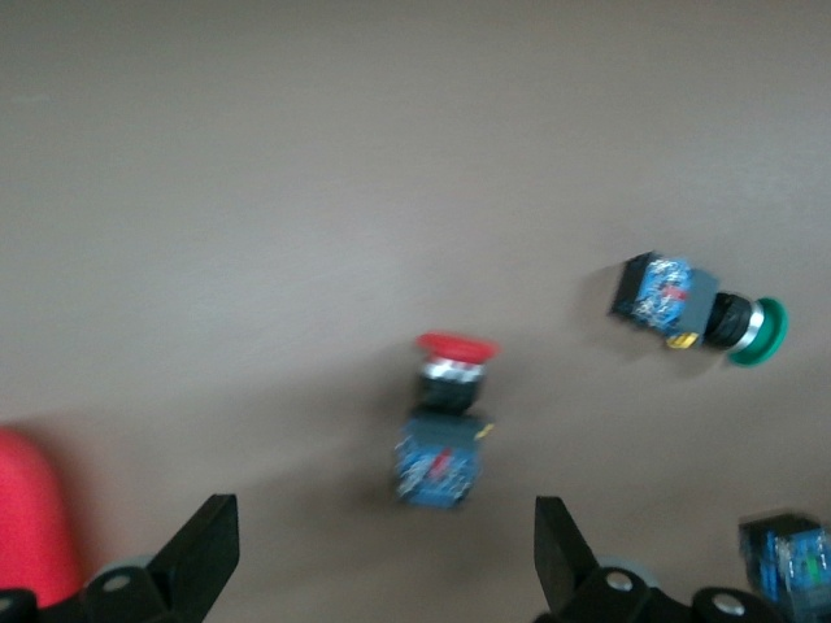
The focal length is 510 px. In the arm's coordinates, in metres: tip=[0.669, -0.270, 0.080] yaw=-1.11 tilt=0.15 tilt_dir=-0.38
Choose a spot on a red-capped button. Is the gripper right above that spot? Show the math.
Red-capped button: at (455, 347)
Going straight down, the gripper lands at: (378, 441)
Offset right in the picture ≈ 0.037 m
Offset up in the picture ≈ 0.049 m
Picture right, in the arm's axes = (cos(yaw), sin(yaw)) = (cos(-1.11), sin(-1.11)) = (0.445, -0.896)
Picture up, in the arm's axes = (-sin(yaw), cos(yaw)) = (0.896, 0.445)
Move = offset right · picture right + offset up · picture up = 0.037 · (0.445, -0.896) + 0.049 · (0.896, 0.445) = (0.060, -0.011) m
New position = tip + move = (0.669, -0.270) + (0.060, -0.011) = (0.729, -0.281) m
Distance to move = √(0.060² + (-0.011)²) = 0.061 m
Lined up (within 0.02 m)? 0.061 ≥ 0.02, so no
